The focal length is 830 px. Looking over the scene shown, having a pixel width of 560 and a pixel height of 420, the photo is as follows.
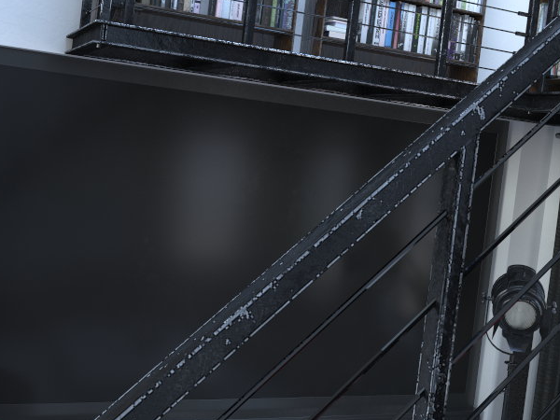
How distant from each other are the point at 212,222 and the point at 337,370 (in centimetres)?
126

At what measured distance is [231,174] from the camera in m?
4.78

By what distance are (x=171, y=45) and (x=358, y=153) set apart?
1839mm

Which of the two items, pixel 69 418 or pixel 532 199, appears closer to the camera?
pixel 69 418

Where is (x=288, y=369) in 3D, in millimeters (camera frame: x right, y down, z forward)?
(57, 963, 5069)

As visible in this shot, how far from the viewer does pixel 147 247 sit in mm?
4665

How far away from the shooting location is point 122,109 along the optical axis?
4.52 m

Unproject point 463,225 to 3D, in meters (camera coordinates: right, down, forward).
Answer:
(0.21, 0.02, 0.93)

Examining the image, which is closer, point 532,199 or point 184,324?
point 184,324

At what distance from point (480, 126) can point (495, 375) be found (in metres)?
4.89

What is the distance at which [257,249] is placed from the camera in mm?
4903

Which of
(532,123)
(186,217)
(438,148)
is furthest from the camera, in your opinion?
(532,123)

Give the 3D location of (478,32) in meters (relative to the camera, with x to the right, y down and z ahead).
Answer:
(1.18, -1.06, 4.83)

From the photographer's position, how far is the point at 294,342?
506 cm

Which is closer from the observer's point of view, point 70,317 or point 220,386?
point 70,317

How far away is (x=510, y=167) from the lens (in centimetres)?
546

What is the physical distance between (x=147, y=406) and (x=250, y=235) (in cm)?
406

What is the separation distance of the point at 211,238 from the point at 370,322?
1.19 meters

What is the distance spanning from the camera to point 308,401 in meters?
5.14

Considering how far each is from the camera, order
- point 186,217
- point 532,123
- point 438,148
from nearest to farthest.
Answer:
point 438,148
point 186,217
point 532,123

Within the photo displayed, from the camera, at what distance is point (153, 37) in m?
3.50

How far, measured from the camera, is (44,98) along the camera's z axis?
172 inches

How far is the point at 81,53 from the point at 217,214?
47.9 inches
